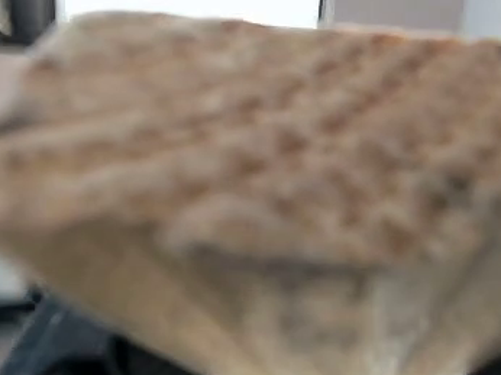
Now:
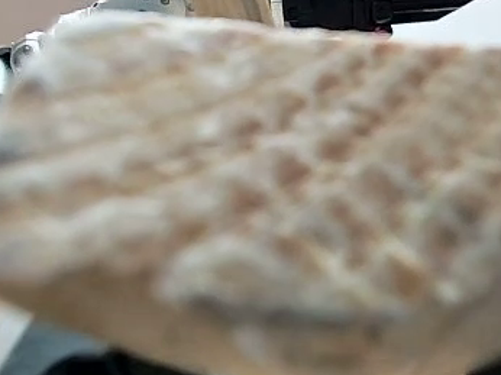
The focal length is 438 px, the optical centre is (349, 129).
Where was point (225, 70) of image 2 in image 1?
moved
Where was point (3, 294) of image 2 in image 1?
on the gripper
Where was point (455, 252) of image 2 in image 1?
moved
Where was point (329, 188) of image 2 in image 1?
moved
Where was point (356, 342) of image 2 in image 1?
on the gripper
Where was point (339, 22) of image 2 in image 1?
hidden
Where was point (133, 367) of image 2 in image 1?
on the gripper
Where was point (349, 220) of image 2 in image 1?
moved
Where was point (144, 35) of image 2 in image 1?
on the gripper
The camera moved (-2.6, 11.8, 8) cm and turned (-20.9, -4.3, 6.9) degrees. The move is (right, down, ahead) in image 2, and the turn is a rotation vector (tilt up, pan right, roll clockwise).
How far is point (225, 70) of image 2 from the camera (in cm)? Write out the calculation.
In image 1: it moved, so can't triangulate
Depth by eye ≈ 5.8 cm
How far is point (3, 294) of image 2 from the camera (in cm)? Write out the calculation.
In image 1: it moves with the camera, so can't triangulate
Depth by eye ≈ 4.5 cm
